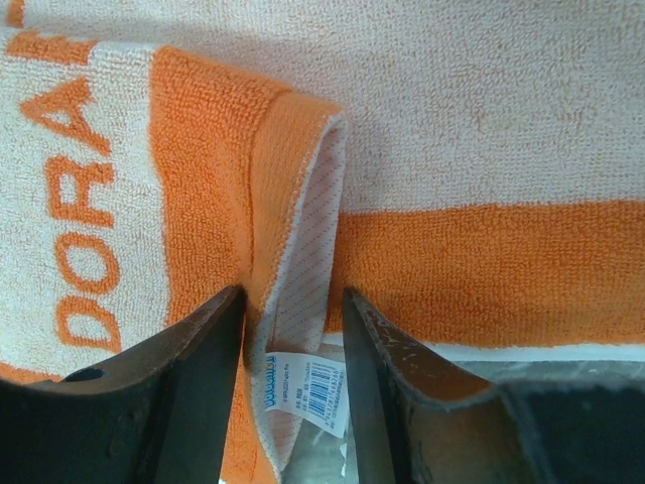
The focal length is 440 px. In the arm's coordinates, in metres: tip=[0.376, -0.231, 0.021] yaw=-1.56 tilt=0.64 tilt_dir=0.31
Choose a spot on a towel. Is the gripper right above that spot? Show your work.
Towel: at (538, 224)
Where the gripper would land: (292, 295)
Gap right in the picture ≈ 0.073 m
Gap up in the picture ≈ 0.030 m
Picture right, in the arm's axes = (cos(yaw), sin(yaw)) = (cos(-1.56), sin(-1.56)) = (0.011, -1.000)
Picture up, in the arm's axes = (-sin(yaw), cos(yaw)) = (1.000, 0.011)
Move = gap right · picture right + gap up · picture up = 0.073 · (0.011, -1.000) + 0.030 · (1.000, 0.011) = (0.031, -0.073) m
Goal = tip + move = (0.376, -0.231) + (0.031, -0.073) = (0.407, -0.304) m
Distance to move = √(0.031² + (-0.073)²) = 0.079 m
Lined up (within 0.02 m)? 0.079 ≥ 0.02, so no
